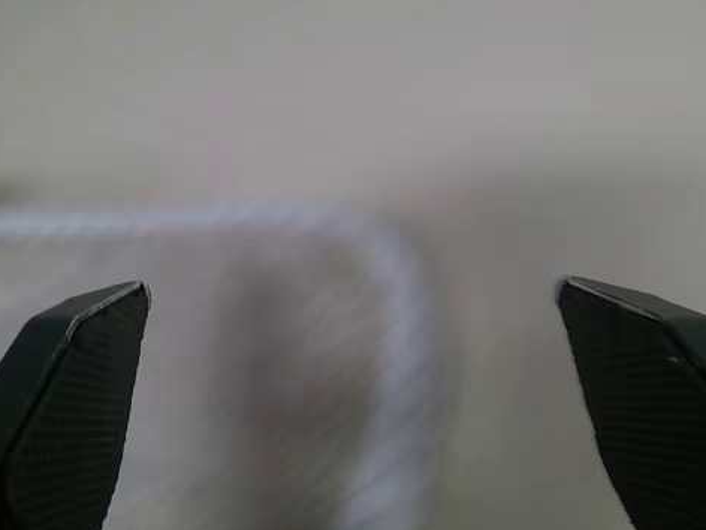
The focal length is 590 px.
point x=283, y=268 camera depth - 17.0 cm
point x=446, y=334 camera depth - 14.5 cm
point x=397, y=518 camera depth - 12.7 cm
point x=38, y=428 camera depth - 5.9 cm
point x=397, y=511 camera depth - 12.8 cm
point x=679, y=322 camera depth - 7.6 cm
